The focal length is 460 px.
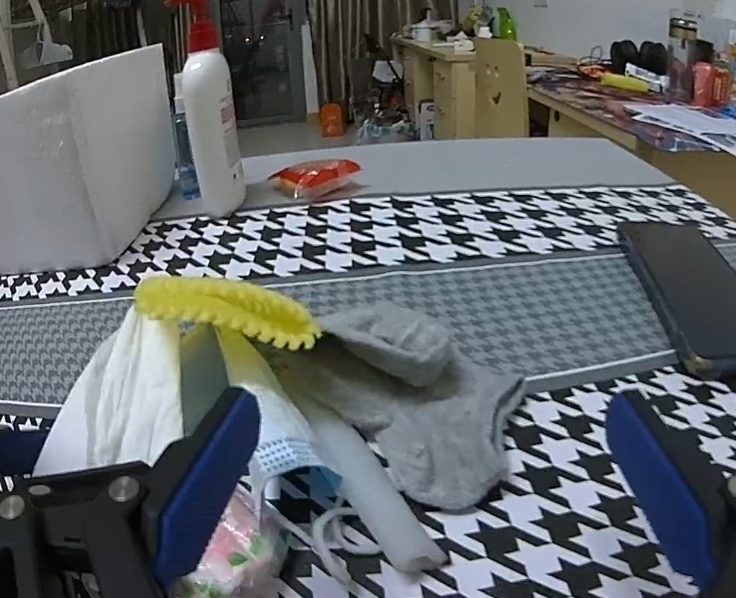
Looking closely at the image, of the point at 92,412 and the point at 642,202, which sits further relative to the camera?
the point at 642,202

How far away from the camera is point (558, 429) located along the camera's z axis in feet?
0.596

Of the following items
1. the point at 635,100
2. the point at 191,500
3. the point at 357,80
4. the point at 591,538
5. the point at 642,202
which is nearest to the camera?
the point at 191,500

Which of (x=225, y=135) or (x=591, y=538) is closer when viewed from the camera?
(x=591, y=538)

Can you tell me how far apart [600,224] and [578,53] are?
1.715 m

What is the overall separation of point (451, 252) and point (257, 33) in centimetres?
392.1

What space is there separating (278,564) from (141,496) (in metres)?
0.085

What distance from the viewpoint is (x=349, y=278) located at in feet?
0.972

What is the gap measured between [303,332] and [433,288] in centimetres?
12.4

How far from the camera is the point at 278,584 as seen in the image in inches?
5.40

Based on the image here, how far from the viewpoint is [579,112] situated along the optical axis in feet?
2.354

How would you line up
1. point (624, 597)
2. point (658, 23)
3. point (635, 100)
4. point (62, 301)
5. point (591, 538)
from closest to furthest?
point (624, 597) < point (591, 538) < point (62, 301) < point (635, 100) < point (658, 23)

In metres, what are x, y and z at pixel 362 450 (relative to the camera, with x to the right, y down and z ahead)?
(-0.003, 0.061, 0.176)

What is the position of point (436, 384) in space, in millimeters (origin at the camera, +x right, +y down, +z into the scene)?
(31, 40, 206)

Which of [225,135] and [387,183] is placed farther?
[387,183]

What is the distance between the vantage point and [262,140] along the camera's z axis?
3.419 m

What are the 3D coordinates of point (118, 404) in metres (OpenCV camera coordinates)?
(-0.096, 0.041, 0.153)

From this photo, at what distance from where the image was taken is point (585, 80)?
0.989 m

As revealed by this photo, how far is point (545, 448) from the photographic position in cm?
17.4

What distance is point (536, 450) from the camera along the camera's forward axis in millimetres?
175

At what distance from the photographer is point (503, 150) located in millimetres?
501

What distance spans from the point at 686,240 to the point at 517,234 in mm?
133

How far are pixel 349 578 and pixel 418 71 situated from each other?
2.700 meters
